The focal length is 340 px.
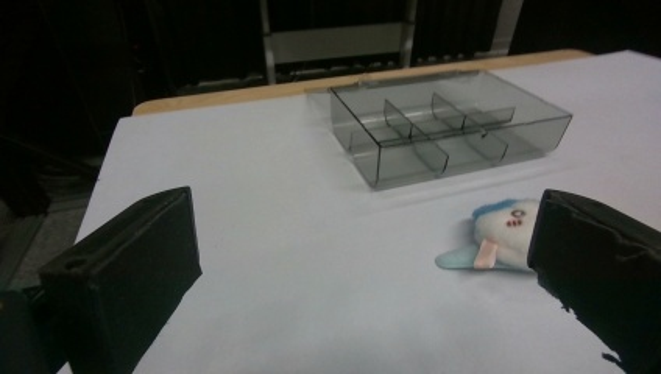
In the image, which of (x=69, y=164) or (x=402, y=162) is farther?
(x=69, y=164)

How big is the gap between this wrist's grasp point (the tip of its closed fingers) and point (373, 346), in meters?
0.099

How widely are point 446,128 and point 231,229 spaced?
0.781 ft

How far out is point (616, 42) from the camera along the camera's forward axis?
0.823 metres

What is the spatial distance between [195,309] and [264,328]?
0.140 ft

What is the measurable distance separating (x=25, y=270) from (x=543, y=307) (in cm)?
127.7

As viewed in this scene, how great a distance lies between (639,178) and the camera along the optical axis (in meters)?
0.293

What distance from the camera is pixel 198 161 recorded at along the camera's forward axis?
320 mm

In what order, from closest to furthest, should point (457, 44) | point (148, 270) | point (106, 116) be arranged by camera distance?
point (148, 270) → point (106, 116) → point (457, 44)

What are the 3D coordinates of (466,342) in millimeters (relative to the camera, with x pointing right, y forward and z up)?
(72, 178, -82)

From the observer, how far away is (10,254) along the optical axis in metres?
1.006

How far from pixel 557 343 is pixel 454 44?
8.954 feet

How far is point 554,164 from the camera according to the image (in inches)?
12.26

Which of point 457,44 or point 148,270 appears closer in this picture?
point 148,270

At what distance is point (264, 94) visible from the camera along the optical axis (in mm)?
491

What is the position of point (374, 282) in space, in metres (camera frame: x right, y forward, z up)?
(0.027, 0.208, -0.059)

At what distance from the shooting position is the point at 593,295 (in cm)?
6.9

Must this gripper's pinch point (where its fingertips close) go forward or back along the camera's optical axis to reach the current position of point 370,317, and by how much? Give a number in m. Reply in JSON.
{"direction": "forward", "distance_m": 0.076}

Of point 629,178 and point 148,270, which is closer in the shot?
point 148,270

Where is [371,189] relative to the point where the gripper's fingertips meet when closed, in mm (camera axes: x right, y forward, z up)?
(25, 169, 6)

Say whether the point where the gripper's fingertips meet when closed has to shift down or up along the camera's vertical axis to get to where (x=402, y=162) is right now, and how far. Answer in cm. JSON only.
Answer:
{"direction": "up", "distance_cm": 2.7}

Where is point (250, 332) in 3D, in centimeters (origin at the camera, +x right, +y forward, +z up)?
(-4.4, 18.3, -7.9)

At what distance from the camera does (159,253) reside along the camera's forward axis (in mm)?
70

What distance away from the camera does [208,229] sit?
0.245 meters

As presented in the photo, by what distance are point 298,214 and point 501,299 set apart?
14.6 cm

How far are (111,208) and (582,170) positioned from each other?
15.92 inches

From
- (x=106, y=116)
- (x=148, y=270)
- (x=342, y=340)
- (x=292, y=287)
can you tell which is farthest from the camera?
(x=106, y=116)
